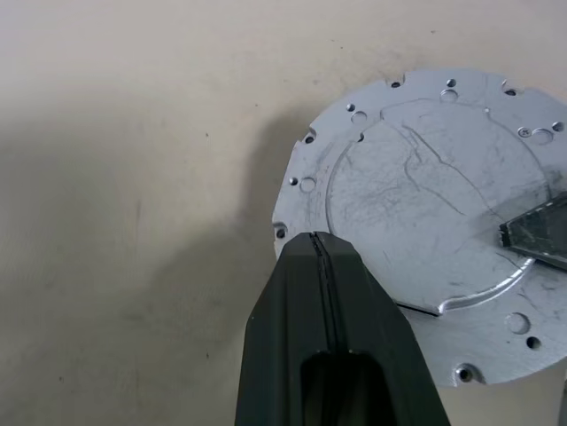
Operator: which is nearer, the spot at pixel [353, 311] or the lid located at [424, 204]
A: the spot at pixel [353, 311] B: the lid located at [424, 204]
Robot: A: the spot at pixel [353, 311]
Operator: Depth reading at the spot at pixel [74, 323]?
A: 0.018m B: 0.033m C: 0.107m D: 0.060m
Robot: C: 0.107m
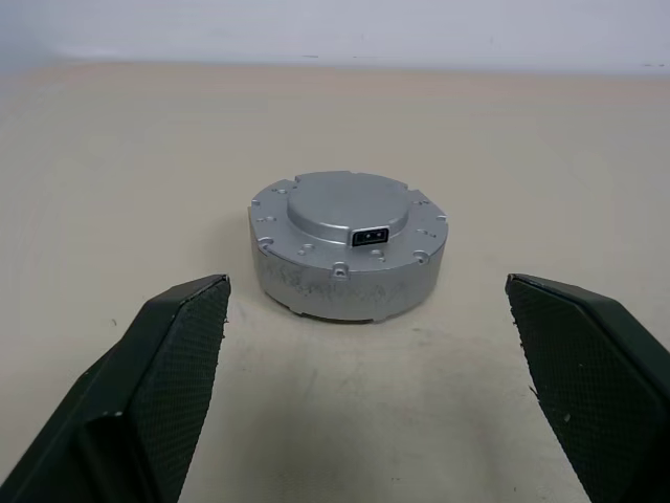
Operator: which is nearer, the spot at pixel [140, 484] or the motor housing located at [349, 247]
A: the spot at pixel [140, 484] B: the motor housing located at [349, 247]
Robot: A: the spot at pixel [140, 484]
Operator: Depth reading at the lid located at [351, 204]?
A: 0.044m B: 0.021m C: 0.091m D: 0.189m
Robot: D: 0.189m
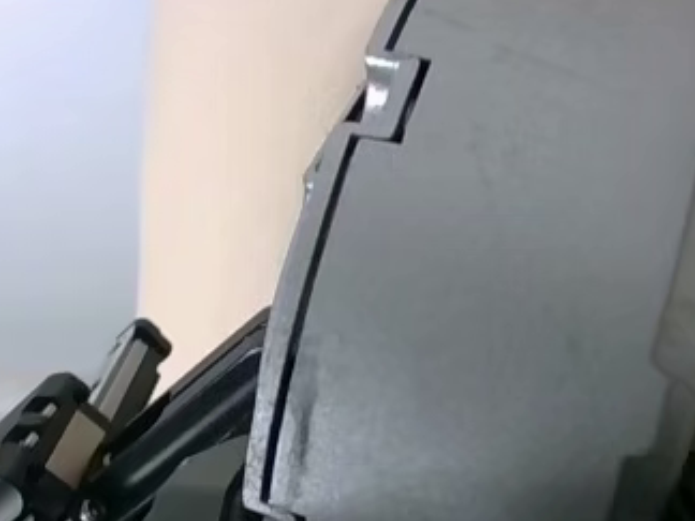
Operator: Depth reading at the grey round motor housing located at [511, 341]?
A: 0.099m B: 0.067m C: 0.147m
Robot: B: 0.067m
